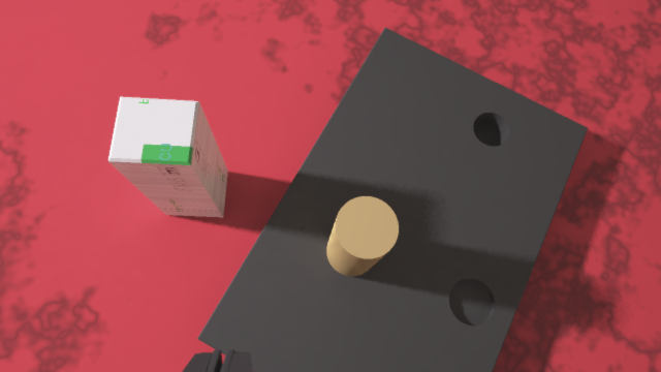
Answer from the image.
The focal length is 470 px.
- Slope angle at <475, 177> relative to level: 0 deg
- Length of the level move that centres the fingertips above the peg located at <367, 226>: 5 cm
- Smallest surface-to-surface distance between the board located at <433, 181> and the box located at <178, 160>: 2 cm
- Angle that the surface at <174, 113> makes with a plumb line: 90 deg
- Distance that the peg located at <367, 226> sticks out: 4 cm
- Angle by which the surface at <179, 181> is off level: 90 deg
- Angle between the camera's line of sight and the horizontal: 72 deg
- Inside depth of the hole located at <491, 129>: 1 cm
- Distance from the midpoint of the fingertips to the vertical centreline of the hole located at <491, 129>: 13 cm
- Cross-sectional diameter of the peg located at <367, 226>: 2 cm
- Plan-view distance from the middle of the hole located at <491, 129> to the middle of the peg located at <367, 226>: 8 cm
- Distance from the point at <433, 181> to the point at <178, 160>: 10 cm
